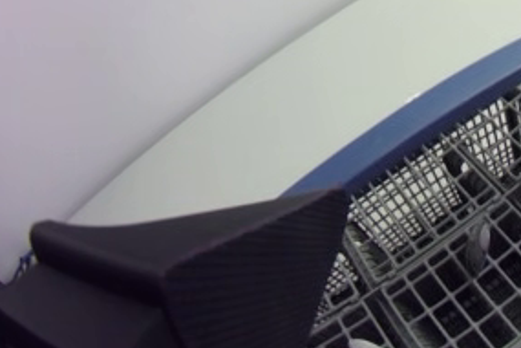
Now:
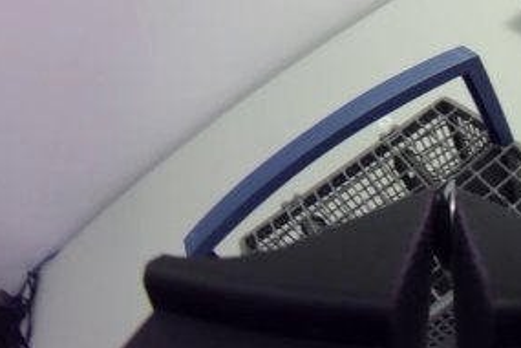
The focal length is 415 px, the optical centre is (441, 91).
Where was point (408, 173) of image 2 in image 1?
[462, 167]
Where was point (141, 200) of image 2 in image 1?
[140, 181]
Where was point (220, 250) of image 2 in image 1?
hidden
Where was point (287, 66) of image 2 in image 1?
[302, 33]
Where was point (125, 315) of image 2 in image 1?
hidden
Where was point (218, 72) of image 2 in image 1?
[225, 39]
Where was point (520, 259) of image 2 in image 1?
on the gripper
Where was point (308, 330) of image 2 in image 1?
on the gripper
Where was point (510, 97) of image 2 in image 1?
out of view
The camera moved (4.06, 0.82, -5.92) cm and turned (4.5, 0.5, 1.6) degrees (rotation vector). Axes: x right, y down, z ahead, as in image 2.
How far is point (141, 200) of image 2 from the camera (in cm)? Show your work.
In image 1: (140, 181)
Lens distortion: too large to triangulate
Estimated depth ≈ 54.4 cm
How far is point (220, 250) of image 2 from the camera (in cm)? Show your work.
In image 1: hidden, so can't triangulate
Estimated depth ≈ 43.8 cm
